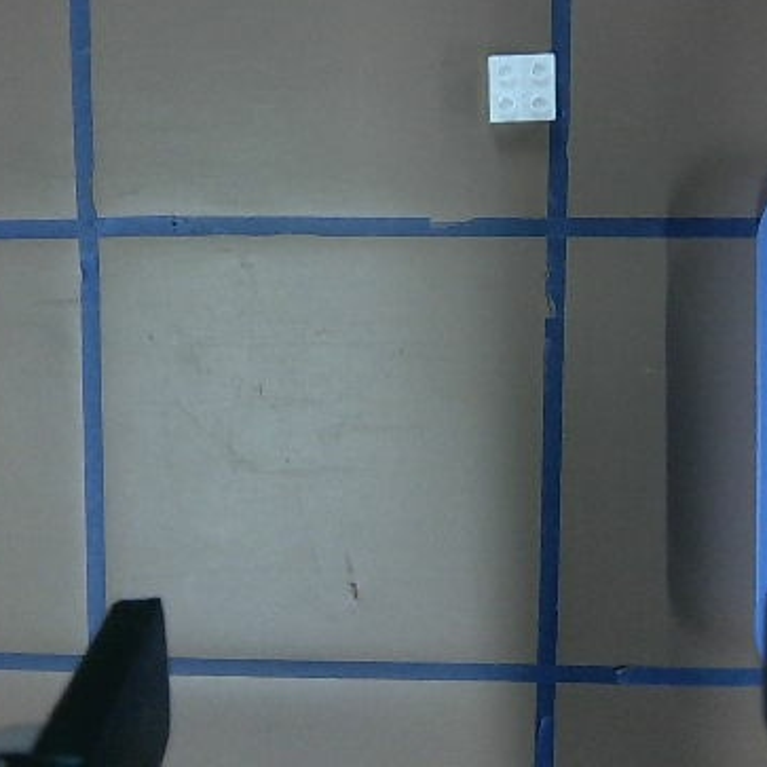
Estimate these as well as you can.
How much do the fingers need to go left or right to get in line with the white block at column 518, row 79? right by 5.1 cm
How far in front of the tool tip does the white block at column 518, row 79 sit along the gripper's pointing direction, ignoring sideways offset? roughly 32.4 cm
